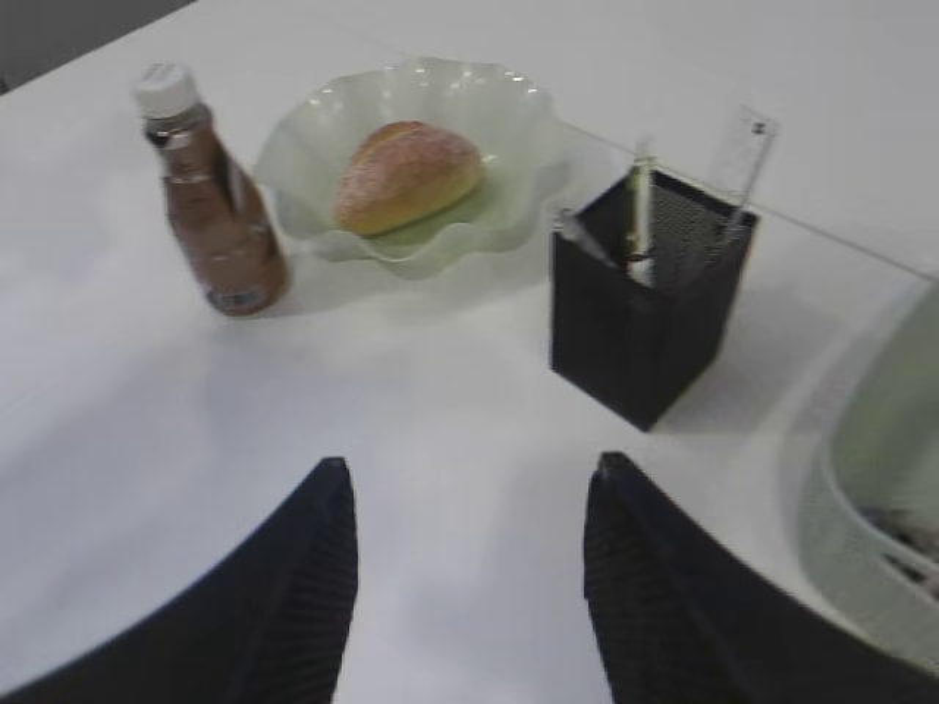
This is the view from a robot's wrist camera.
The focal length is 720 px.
you're the gripper. is the pen holder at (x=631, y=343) less than 20 in from your fingertips? (Y/N) Y
